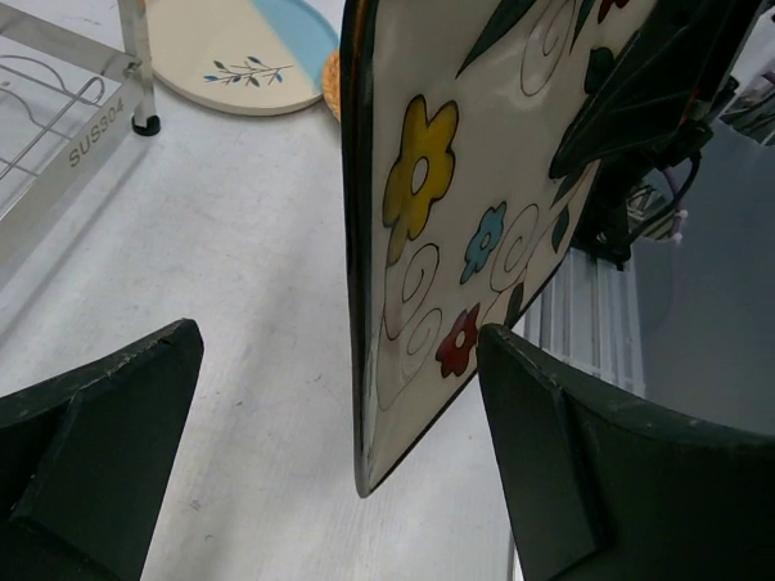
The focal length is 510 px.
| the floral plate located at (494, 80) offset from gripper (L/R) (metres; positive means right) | +0.046 |
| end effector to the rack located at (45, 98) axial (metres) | 0.300 |
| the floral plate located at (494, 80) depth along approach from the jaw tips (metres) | 0.058 |
